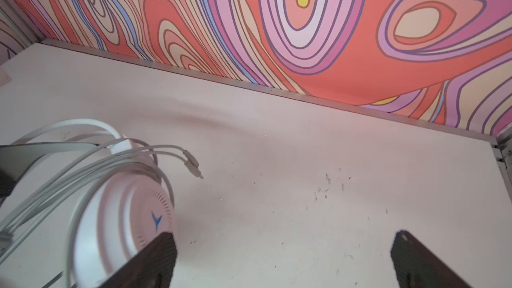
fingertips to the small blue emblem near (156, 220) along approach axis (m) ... 0.08
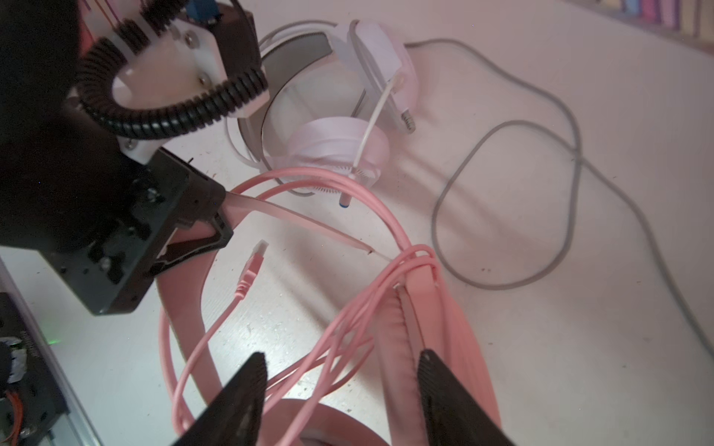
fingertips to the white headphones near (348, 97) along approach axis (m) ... 0.29
